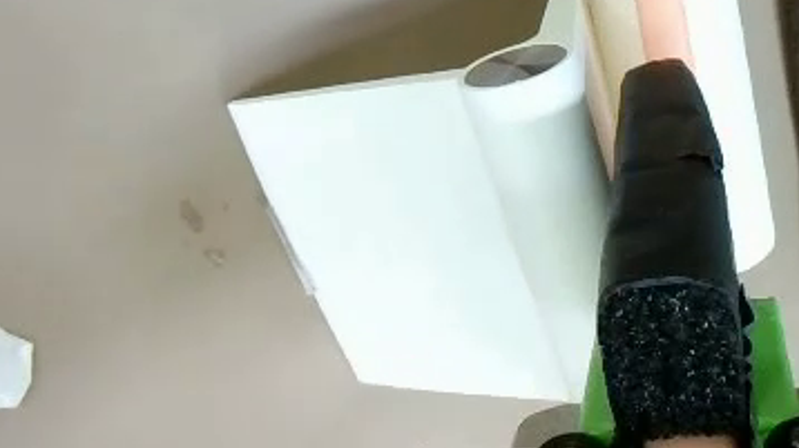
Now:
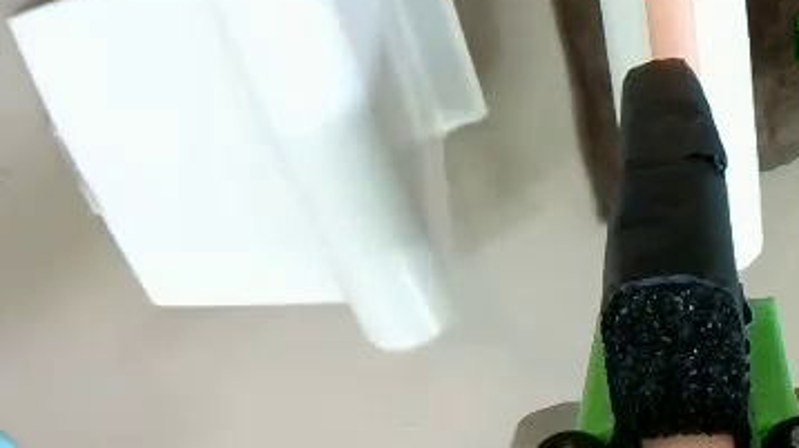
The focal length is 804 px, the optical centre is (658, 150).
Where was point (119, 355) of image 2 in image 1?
[318, 426]
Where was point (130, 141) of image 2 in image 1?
[357, 236]
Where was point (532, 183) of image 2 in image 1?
hidden
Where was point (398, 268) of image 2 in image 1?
hidden
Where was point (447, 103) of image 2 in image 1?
hidden
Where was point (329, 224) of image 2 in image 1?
[568, 340]
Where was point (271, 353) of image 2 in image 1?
[467, 430]
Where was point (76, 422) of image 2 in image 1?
out of view
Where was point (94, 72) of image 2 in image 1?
[324, 168]
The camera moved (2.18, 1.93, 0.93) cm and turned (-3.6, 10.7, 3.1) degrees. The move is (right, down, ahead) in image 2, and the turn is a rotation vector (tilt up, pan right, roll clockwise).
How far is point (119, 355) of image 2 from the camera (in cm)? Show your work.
Match in image 1: (318, 426)
Lens distortion: too large to triangulate
Depth: about 21.8 cm
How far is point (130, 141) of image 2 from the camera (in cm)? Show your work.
Match in image 1: (357, 236)
Lens distortion: too large to triangulate
Depth: about 18.7 cm
